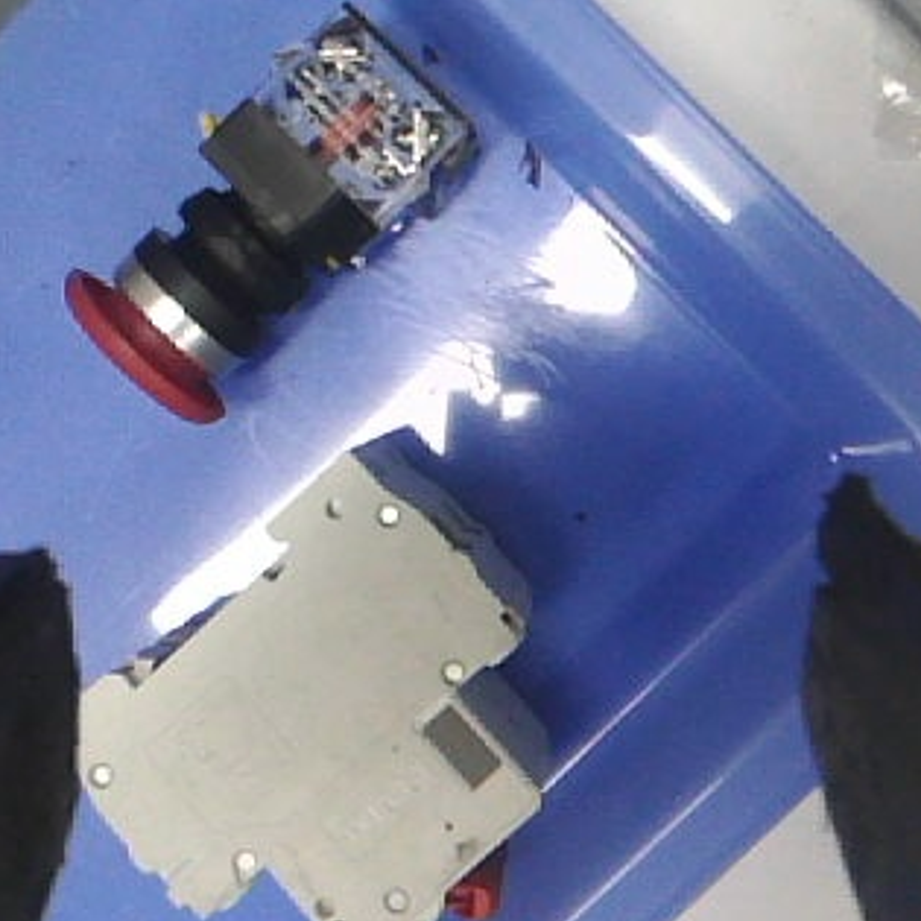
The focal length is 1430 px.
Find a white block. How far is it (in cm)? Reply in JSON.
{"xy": [326, 738], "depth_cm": 24.8}
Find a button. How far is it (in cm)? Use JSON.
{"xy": [270, 229], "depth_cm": 25.4}
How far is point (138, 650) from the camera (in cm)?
28.3
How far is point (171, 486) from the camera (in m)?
0.285
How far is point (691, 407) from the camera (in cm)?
27.4
